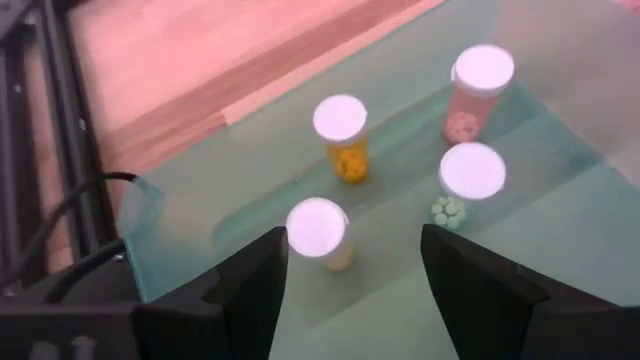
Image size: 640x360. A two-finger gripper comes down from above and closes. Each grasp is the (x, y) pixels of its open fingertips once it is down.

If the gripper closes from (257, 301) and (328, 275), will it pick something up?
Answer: No

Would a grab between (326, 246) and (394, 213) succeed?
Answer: No

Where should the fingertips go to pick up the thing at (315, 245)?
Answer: [[292, 273], [364, 211]]

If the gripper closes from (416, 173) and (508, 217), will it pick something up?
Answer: Yes

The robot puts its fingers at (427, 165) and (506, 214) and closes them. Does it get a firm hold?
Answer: Yes

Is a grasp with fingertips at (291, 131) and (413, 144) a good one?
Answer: Yes

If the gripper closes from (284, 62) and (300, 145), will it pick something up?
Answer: No

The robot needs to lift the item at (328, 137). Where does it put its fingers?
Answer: [[307, 156], [387, 134]]

